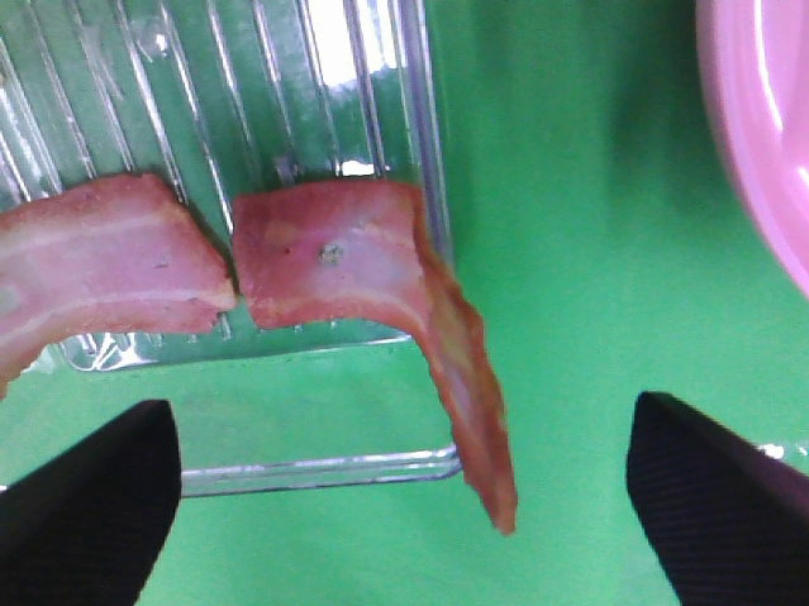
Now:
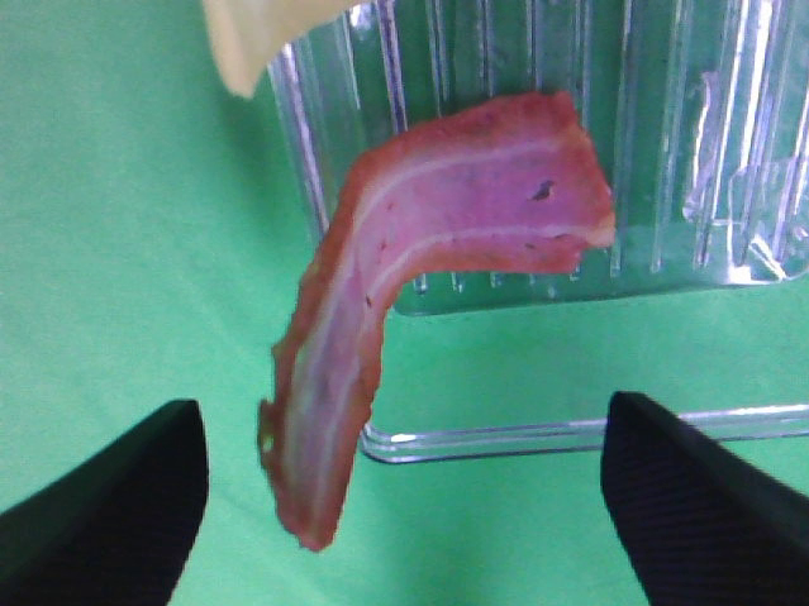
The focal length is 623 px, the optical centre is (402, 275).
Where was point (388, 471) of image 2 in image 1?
hidden
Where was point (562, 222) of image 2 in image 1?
[187, 287]
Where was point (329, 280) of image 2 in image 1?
out of view
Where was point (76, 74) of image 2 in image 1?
out of view
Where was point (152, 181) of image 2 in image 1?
out of view
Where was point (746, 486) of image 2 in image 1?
on the gripper
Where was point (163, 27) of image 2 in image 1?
out of view
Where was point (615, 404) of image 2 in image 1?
on the gripper
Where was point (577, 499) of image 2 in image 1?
[305, 548]
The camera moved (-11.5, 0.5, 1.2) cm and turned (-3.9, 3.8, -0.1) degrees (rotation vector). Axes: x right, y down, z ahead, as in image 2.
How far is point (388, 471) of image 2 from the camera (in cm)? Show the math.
Match in image 1: hidden, so can't triangulate
Depth ≈ 22.1 cm
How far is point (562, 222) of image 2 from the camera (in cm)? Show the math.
Match in image 1: (187, 287)
Lens distortion: small
Corrected for the turn = (187, 287) rotated by (3.9, -3.8, 0.1) degrees = (139, 244)
Parallax in x = 139 - 562 = -423 px
Pixels from centre = 139 - 402 = -263 px
Depth = (focal length · move right - pixels from centre · move ahead) / parallax = (623 · (-11.5) - (-263) · 1.2) / (-423) = (-7164.5 - (-315.6)) / (-423) = -6848.9 / (-423) = 16.2 cm
